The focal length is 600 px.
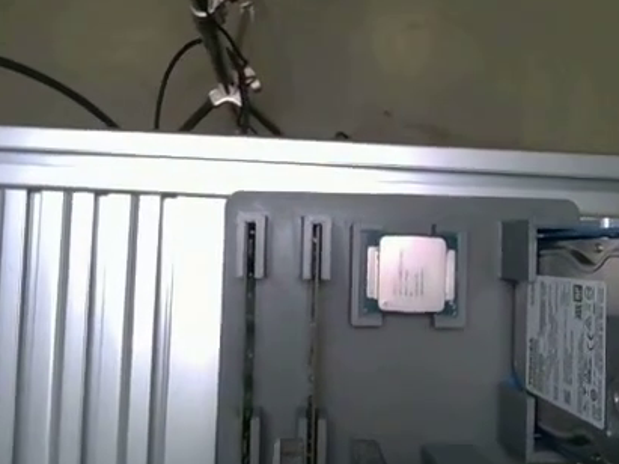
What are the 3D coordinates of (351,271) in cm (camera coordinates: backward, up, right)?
(-33.9, -2.3, 2.4)

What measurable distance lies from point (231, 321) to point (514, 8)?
1157 mm

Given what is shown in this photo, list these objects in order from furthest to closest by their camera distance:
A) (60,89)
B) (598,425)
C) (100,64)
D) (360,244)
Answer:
1. (100,64)
2. (60,89)
3. (360,244)
4. (598,425)

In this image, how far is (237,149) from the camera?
13.90 inches

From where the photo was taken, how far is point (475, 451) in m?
0.34

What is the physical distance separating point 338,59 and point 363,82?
0.231 feet

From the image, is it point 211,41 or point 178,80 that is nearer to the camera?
point 211,41

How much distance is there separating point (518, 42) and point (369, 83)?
0.33m

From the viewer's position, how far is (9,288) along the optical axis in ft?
1.11

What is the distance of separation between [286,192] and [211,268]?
2.49 inches

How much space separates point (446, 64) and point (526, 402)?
3.405ft

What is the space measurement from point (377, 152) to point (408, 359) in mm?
122

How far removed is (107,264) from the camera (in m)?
0.34

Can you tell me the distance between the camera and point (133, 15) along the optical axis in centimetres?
119.3

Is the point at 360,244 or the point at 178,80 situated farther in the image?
the point at 178,80

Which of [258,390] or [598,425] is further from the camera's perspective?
[258,390]

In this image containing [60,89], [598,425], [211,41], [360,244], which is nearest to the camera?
[598,425]

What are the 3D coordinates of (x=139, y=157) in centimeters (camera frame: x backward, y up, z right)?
(-35.1, 4.5, -10.2)

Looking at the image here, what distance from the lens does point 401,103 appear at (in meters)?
1.23

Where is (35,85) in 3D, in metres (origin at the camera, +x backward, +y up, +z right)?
(-1.171, 0.298, -0.556)

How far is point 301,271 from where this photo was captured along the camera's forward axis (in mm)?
342

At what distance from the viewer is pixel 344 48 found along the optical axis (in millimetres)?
1225

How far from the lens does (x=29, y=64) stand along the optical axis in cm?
117.1
